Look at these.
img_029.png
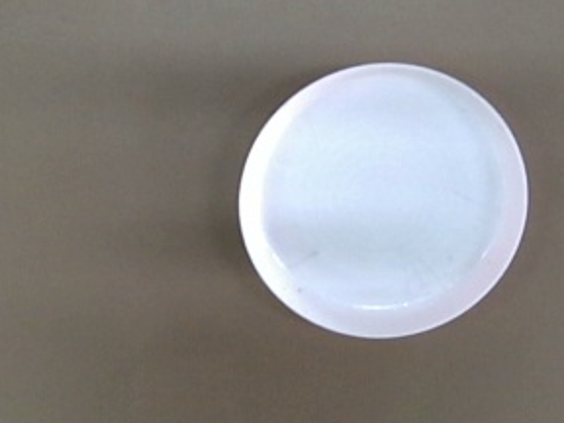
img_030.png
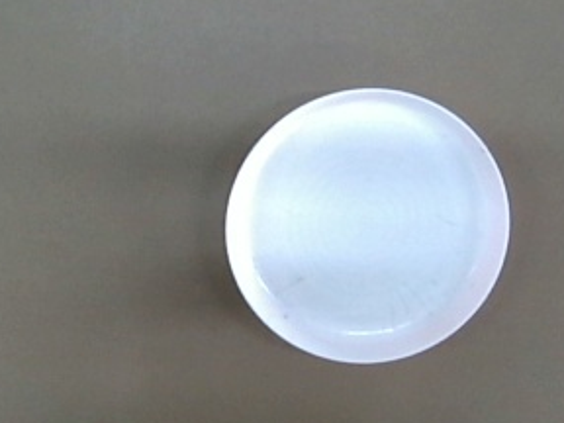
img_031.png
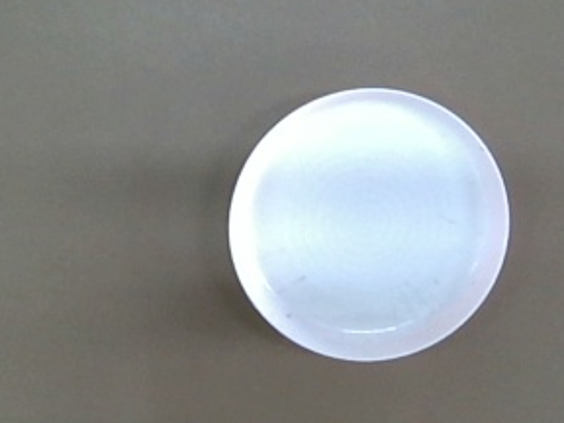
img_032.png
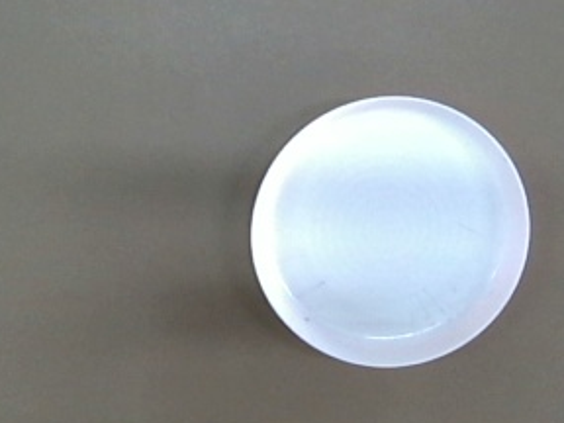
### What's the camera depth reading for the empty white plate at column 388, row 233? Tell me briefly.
Maybe 52.2cm.

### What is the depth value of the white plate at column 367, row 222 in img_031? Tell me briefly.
Roughly 51.9cm.

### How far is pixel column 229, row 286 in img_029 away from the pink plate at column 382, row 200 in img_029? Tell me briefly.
Just about 12.1cm.

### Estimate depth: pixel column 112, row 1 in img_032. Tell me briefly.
49.2cm from the camera.

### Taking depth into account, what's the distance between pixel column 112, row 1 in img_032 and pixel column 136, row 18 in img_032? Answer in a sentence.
My estimate is 1.9cm.

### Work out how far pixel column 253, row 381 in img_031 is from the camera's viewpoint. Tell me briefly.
Approximately 54.2cm.

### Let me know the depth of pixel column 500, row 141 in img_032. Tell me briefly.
Approximately 51.3cm.

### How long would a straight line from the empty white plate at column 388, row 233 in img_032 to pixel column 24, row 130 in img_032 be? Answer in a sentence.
It comes to 25.7cm.

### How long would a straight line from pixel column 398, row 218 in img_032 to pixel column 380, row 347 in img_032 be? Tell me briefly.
roughly 9.2cm

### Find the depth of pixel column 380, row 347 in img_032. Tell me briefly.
Maybe 53.1cm.

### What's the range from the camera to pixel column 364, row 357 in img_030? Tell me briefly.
Roughly 52.0cm from the viewpoint.

